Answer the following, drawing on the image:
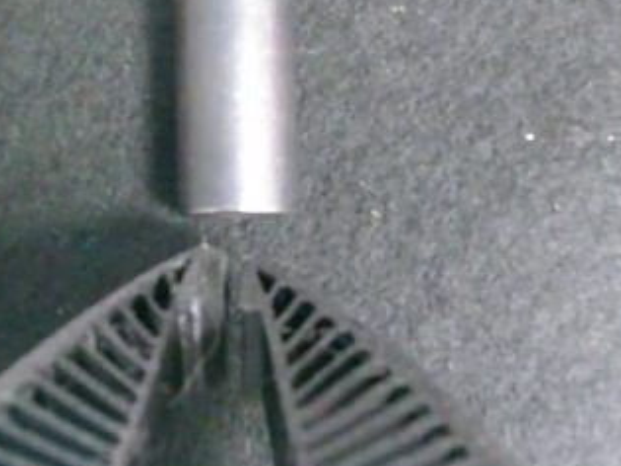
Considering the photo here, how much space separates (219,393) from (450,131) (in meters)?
0.055

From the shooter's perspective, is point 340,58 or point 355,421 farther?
point 340,58

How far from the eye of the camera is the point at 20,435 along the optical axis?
94 millimetres

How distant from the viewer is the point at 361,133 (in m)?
0.146

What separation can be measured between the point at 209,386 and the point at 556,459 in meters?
0.054

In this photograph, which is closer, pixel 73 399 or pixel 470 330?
pixel 73 399

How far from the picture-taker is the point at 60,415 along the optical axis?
0.101 meters

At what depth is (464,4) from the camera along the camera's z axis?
0.146 metres

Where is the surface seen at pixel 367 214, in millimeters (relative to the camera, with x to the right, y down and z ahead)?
(9, -3, 146)

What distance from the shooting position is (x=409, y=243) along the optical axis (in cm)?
14.6

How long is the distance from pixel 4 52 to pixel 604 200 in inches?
3.97

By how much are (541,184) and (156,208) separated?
0.062 m

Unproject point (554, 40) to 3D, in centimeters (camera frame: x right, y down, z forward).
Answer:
(4.0, -3.1, 14.6)

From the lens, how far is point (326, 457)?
0.313 feet

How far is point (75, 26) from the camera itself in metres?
0.146

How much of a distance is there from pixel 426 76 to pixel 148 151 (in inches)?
1.86

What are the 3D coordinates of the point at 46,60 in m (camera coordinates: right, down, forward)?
(-0.044, -0.029, 0.146)

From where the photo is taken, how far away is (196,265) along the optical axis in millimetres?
125

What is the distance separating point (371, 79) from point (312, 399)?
0.061m

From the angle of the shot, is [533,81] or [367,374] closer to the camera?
[367,374]

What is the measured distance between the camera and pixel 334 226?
14.6 centimetres
